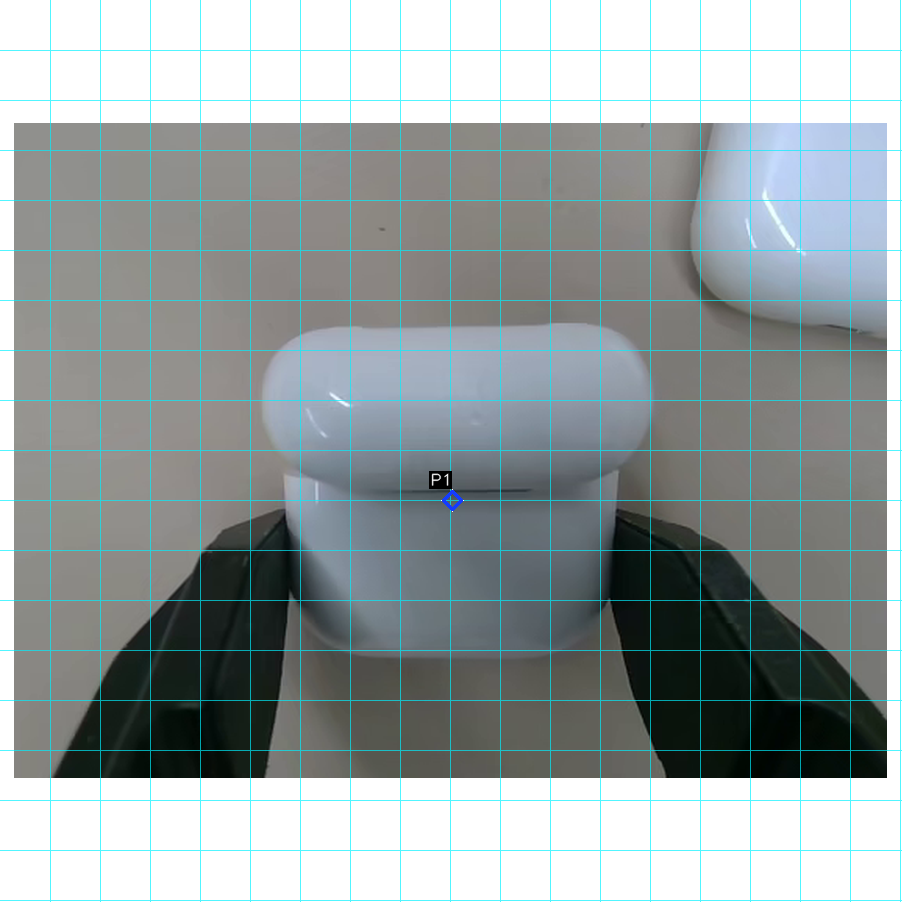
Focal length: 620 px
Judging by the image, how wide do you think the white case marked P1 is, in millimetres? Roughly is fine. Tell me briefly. The white case marked P1 measures 46 mm across.
